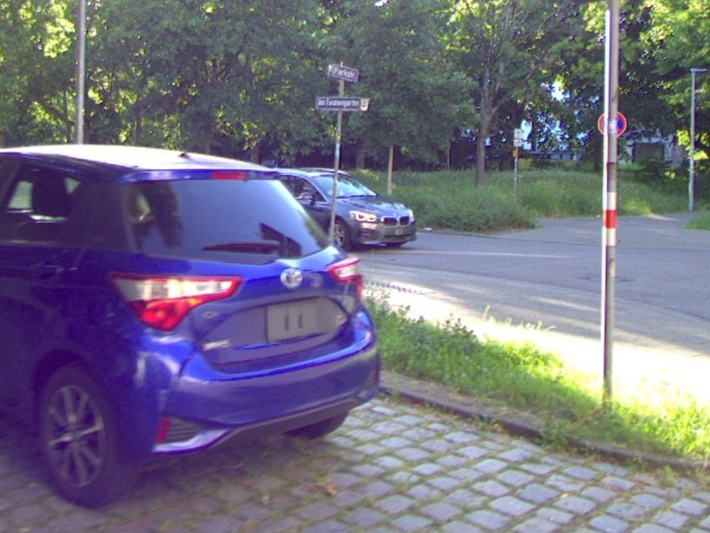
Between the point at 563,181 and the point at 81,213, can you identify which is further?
the point at 563,181

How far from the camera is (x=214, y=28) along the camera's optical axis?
31045 mm

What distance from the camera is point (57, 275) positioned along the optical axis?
3.86 metres

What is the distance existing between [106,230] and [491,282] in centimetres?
923

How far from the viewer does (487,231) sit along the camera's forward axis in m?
23.2

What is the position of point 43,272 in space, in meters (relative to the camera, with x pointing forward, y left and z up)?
(3.89, 1.41, -0.04)

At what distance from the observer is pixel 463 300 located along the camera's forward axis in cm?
1022

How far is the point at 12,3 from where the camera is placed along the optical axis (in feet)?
77.8

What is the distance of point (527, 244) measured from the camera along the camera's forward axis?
19.2 m

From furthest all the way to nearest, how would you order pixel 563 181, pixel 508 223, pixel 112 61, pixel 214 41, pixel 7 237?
pixel 112 61, pixel 563 181, pixel 214 41, pixel 508 223, pixel 7 237

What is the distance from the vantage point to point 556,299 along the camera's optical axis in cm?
1118

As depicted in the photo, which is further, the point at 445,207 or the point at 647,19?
the point at 647,19

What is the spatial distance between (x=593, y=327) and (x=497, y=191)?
21727mm

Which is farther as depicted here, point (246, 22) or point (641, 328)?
point (246, 22)

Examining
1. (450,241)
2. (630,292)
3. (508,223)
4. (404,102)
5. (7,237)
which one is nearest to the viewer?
(7,237)

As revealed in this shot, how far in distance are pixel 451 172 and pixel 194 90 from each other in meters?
12.6

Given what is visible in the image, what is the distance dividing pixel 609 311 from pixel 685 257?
730 cm

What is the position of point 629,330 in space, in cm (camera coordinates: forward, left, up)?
(901, -248, -54)

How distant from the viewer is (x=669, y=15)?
34895 millimetres

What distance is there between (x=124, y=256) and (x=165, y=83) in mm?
28709

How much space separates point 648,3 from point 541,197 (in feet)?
41.6

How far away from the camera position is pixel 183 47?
30.0 meters

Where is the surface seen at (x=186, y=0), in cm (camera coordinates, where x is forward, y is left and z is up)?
(3301, 644, 982)
